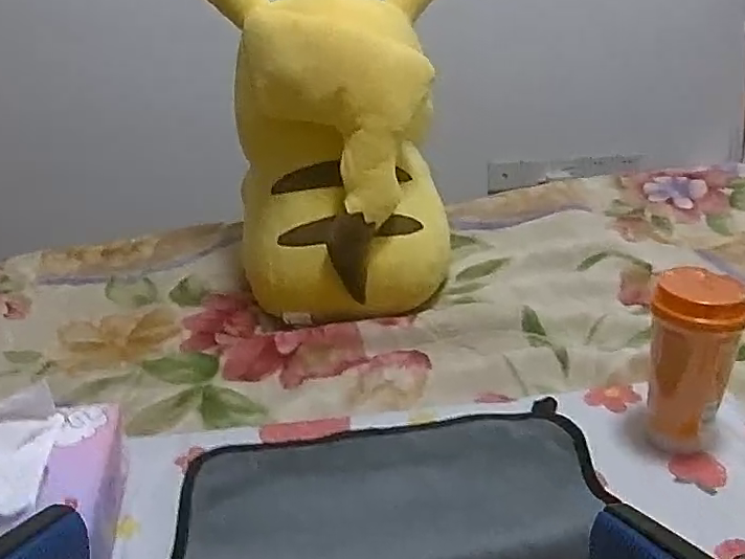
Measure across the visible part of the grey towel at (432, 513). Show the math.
Physical size ≈ 29.2 cm
Endpoints: (174, 547), (595, 493)
Size in the image = √((595 - 174)² + (547 - 493)²) = 424 px
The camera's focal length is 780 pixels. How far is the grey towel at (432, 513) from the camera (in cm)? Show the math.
Distance = focal length × physical size / size in the image = 780 × 29.2 / 424 = 53.7 cm
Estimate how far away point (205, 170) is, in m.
1.812
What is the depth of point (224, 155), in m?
1.804
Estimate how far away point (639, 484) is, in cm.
55.6
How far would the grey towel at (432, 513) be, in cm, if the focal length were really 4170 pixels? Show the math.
Distance = focal length × physical size / size in the image = 4170 × 29.2 / 424 = 287.2 cm
